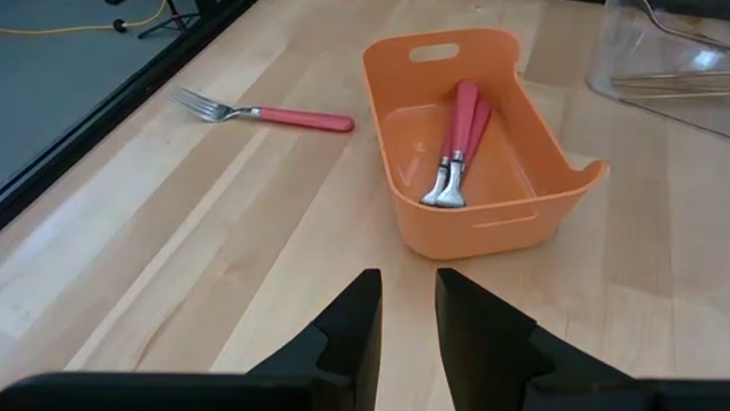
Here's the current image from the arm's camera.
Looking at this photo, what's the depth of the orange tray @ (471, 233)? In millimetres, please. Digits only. 296
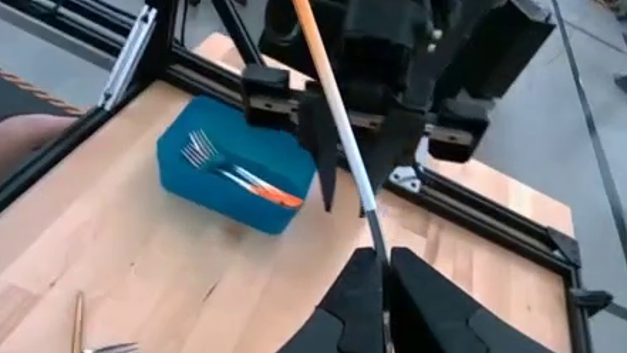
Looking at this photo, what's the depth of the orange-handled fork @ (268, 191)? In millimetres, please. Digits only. 561
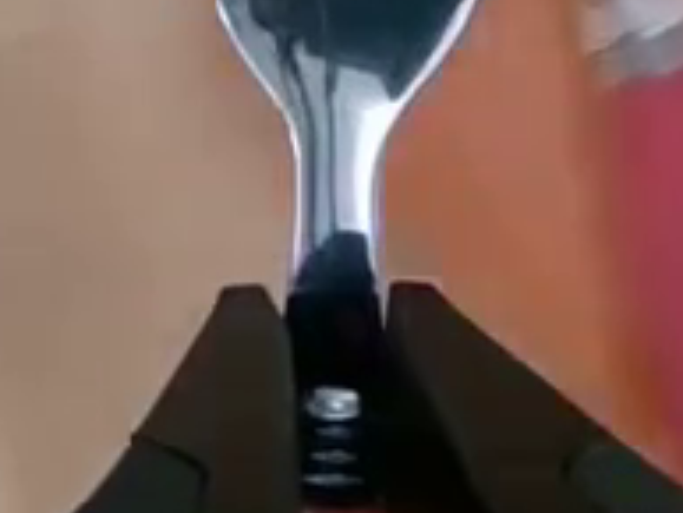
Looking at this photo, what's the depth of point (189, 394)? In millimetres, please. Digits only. 83
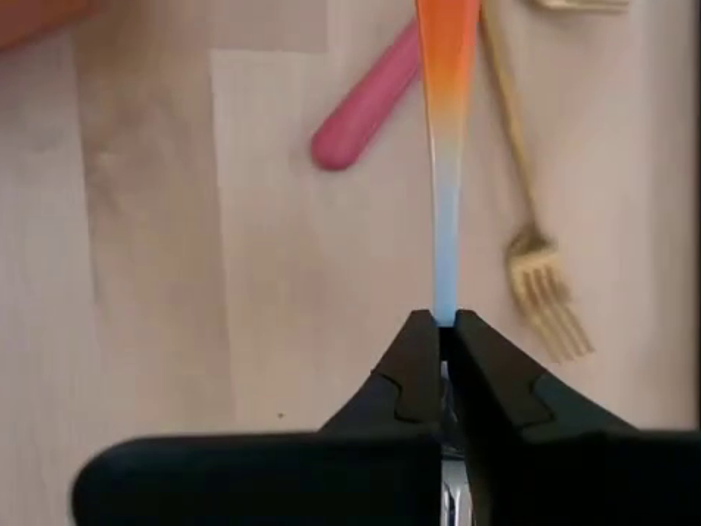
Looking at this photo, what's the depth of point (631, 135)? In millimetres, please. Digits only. 232
